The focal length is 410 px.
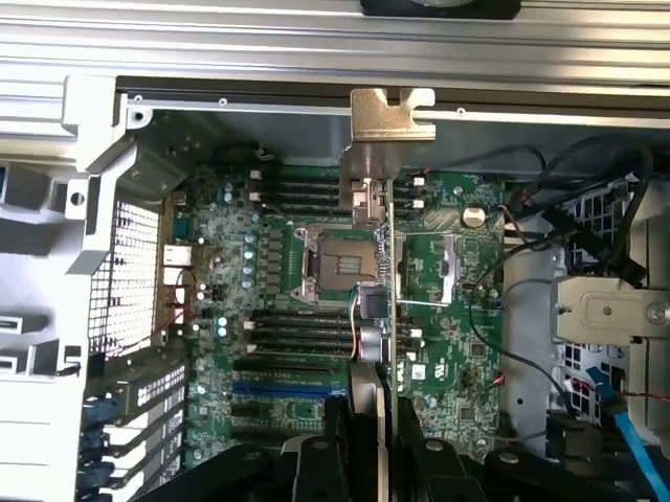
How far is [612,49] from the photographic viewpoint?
0.41 meters

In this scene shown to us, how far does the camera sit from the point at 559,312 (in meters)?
0.29

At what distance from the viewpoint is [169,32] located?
1.371 ft

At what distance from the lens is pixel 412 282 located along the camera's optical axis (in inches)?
14.94

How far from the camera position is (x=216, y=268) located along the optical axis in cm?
38.4

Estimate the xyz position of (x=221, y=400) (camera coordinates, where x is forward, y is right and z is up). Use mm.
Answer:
(378, -104, -133)

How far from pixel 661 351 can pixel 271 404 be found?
1.021 ft

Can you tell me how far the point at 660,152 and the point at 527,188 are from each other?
0.09 meters

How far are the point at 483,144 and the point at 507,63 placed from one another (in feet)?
0.58

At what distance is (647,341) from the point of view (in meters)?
0.29

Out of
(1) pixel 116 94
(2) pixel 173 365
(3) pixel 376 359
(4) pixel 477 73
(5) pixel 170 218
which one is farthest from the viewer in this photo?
(4) pixel 477 73

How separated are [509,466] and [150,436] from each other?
289 mm

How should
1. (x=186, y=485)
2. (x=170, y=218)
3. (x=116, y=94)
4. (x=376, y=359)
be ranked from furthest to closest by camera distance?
1. (x=170, y=218)
2. (x=116, y=94)
3. (x=376, y=359)
4. (x=186, y=485)

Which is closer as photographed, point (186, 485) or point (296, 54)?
point (186, 485)

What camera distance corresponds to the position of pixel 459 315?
37.7 cm

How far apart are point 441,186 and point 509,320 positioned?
0.466 ft

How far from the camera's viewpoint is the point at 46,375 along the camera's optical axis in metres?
0.36

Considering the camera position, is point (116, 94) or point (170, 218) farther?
point (170, 218)

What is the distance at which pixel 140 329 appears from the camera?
0.33m

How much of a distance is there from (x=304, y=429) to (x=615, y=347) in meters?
0.26

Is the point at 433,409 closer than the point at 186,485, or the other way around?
the point at 186,485

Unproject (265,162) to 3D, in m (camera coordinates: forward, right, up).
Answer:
(0.379, -0.063, 0.086)

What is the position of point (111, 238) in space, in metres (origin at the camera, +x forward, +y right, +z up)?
(0.255, -0.139, 0.011)
